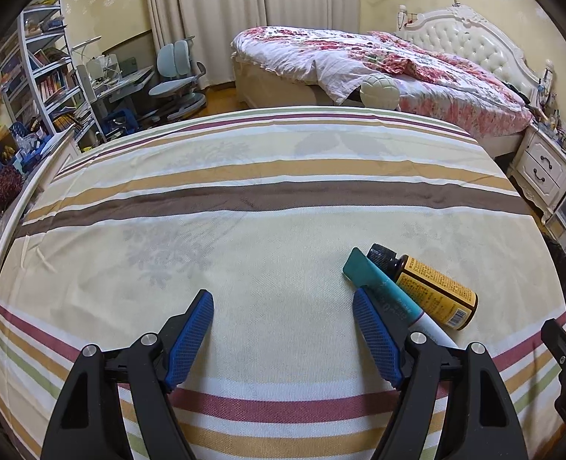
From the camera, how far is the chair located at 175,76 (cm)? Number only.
174.3
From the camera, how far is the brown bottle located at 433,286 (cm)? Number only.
9.6
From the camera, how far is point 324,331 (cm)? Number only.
10.8
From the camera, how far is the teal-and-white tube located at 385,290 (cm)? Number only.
10.0
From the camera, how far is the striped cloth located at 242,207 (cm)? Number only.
16.7
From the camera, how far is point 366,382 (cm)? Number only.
8.9
